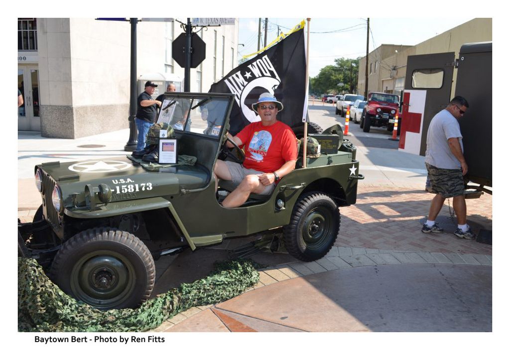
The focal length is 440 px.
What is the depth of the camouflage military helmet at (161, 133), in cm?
432.8
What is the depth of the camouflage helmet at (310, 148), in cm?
467.2
